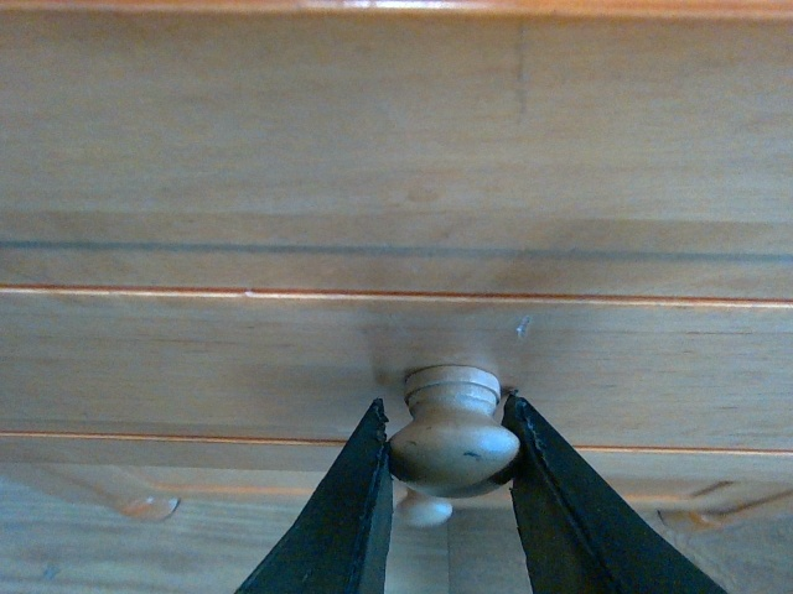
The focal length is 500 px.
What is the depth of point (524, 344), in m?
0.080
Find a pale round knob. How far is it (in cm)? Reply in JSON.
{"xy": [455, 443], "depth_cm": 7.9}
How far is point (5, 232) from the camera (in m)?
0.063
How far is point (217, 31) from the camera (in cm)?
4.2
